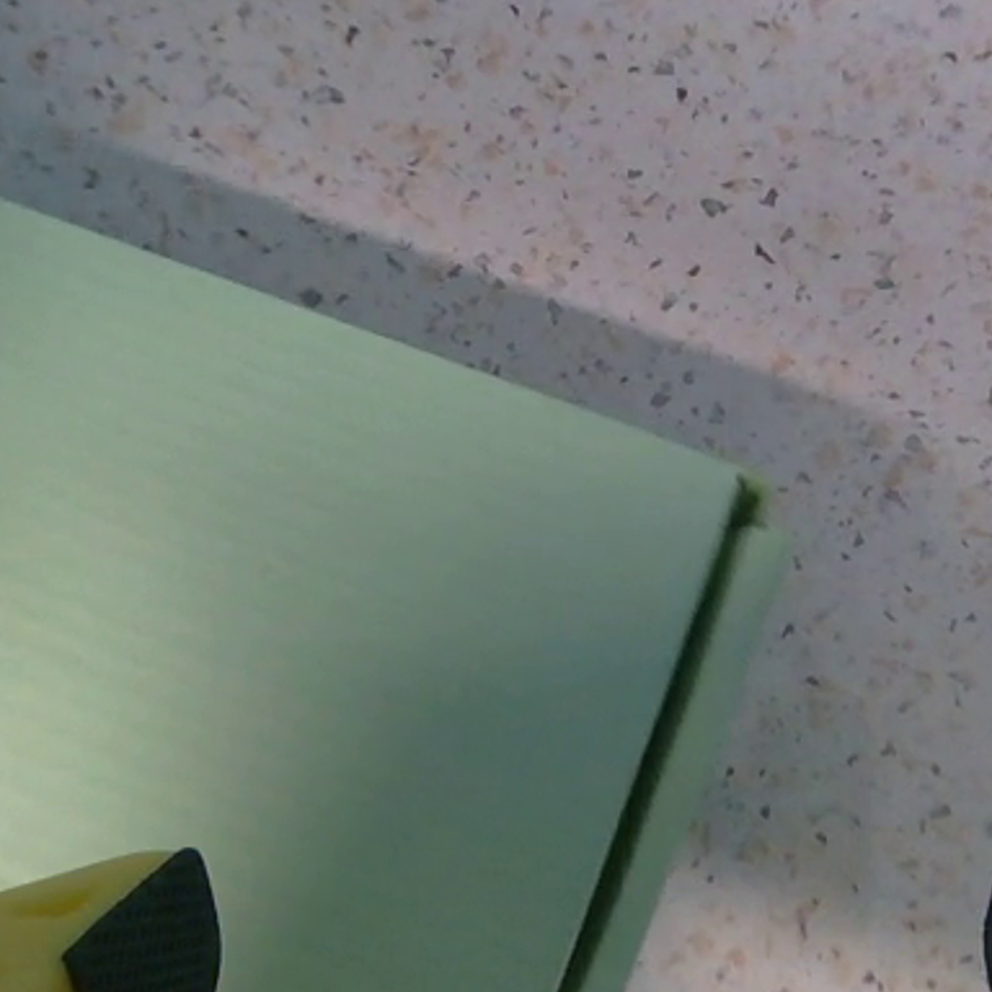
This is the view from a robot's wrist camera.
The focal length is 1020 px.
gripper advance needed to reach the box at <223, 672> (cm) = 4
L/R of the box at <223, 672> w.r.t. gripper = left
